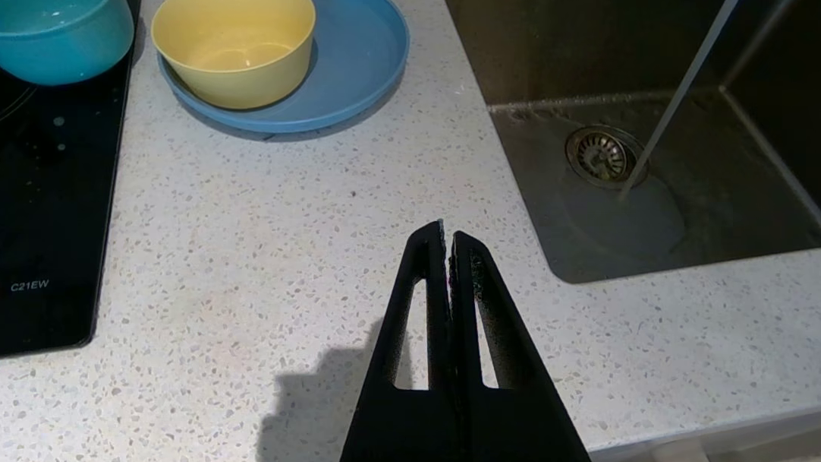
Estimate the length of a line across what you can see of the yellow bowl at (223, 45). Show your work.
Physical size ≈ 11.2 cm
Endpoints: (155, 45), (311, 45)
Size in pixels = 311 − 155 = 156 px
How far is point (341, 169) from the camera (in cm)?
35.3
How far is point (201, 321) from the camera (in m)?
0.290
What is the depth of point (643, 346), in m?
0.296
